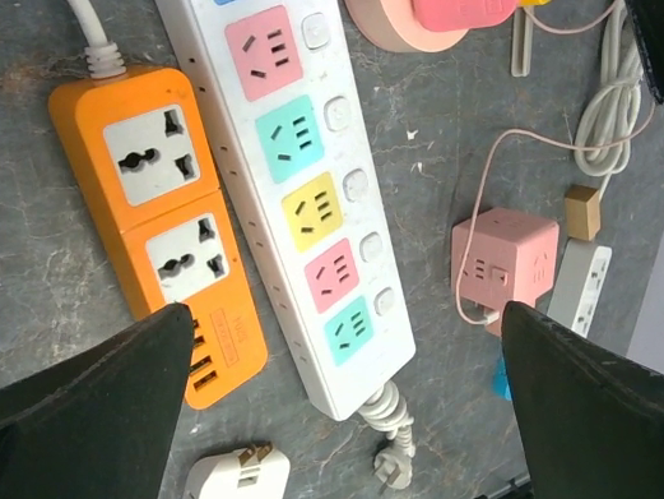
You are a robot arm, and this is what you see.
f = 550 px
small white adapter in view	1
the point at 577,208 depth value	538 millimetres
the long white power strip near 295,149 depth from viewpoint	271 millimetres
the point at 409,223 distance from the point at 555,498	293 millimetres
the pink cube socket near 504,258 to the point at 88,483 dist	350 millimetres
